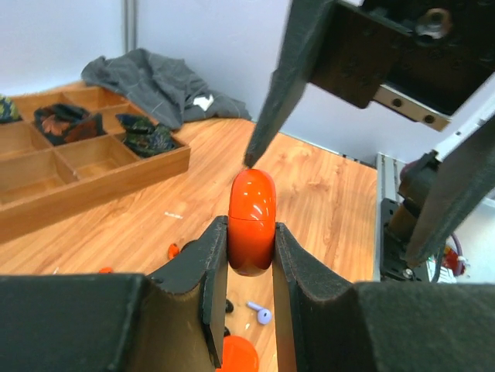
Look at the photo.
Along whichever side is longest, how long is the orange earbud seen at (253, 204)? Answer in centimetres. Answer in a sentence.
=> The longest side of the orange earbud seen at (253, 204) is approximately 4.5 cm.
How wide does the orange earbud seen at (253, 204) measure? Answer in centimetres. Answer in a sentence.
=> For the orange earbud seen at (253, 204), the width is 1.9 cm.
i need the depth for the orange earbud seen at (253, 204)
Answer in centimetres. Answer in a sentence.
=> The orange earbud seen at (253, 204) lies at roughly 12.1 cm from the camera.
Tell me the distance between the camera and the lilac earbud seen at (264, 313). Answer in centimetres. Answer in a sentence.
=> The lilac earbud seen at (264, 313) appears at a camera distance of 33.6 cm.
